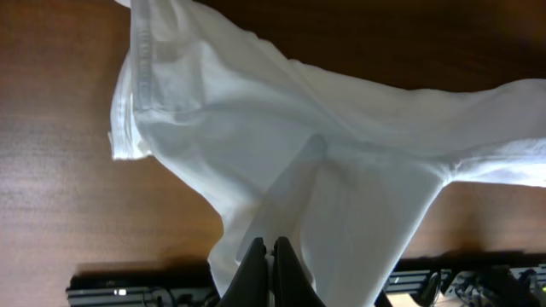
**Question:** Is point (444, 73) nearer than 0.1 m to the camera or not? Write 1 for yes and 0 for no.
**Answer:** 0

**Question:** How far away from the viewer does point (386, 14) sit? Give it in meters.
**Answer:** 0.277 m.

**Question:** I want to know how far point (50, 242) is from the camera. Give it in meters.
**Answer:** 0.323 m.

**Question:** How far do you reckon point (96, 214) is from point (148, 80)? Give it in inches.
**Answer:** 7.2 in.

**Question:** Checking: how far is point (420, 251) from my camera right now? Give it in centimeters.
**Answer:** 47.3 cm.

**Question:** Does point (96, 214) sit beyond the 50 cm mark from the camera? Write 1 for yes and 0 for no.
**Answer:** 0

